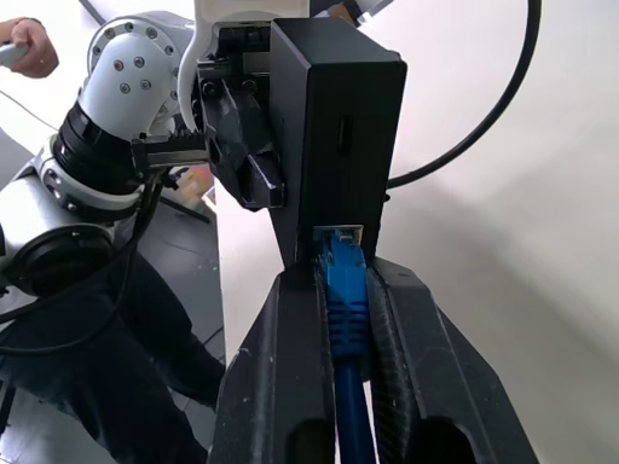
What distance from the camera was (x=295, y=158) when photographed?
9.4cm

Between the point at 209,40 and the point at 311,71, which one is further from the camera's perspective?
the point at 209,40

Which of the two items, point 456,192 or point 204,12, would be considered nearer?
point 204,12

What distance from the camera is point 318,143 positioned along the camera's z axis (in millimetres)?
88

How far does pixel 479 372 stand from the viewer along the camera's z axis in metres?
0.064

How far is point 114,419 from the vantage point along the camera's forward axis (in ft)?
2.322

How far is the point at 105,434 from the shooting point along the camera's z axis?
71.6 cm

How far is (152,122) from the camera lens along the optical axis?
0.264 metres

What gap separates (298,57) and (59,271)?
0.844 ft

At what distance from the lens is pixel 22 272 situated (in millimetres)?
274

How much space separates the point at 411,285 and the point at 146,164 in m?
0.134

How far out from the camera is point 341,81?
0.272ft

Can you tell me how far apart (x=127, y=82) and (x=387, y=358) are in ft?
0.740

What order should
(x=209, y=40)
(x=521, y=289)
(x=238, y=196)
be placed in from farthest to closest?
(x=521, y=289)
(x=209, y=40)
(x=238, y=196)

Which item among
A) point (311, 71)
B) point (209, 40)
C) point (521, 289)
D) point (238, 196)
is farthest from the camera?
point (521, 289)

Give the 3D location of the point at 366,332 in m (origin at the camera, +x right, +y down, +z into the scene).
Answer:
(0.009, 0.017, 0.080)

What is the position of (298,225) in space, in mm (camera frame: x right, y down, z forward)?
(-2, -1, 96)

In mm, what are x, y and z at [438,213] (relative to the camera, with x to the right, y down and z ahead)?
(80, -12, 300)

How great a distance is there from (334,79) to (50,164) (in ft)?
0.797

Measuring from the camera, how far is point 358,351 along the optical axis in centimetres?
7.8

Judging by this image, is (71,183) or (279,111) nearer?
(279,111)

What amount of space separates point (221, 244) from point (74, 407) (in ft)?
1.545

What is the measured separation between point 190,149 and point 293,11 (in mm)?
64
